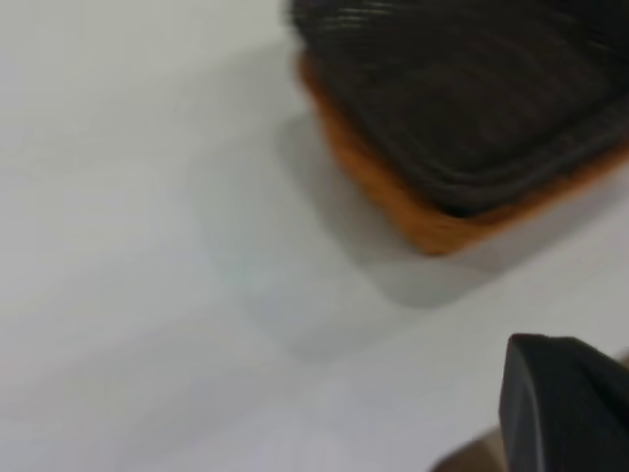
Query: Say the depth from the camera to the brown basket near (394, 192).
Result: 40 centimeters
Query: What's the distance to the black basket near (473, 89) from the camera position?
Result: 48 centimeters
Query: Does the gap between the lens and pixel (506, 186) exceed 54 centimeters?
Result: no
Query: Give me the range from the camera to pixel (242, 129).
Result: 52 centimeters
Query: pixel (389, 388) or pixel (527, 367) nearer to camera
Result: pixel (527, 367)
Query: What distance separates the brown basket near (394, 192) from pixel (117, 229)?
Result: 21 centimeters
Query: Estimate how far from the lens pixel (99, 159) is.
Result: 49 centimeters
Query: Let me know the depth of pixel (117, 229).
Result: 46 centimeters
